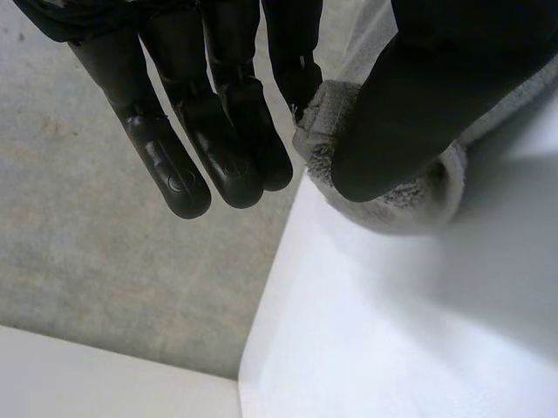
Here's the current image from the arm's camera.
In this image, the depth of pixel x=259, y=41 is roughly 58.9 cm.
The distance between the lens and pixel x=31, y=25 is 52.2 cm.
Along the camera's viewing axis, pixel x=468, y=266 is 16.9 cm out.
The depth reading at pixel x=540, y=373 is 12.1 cm.
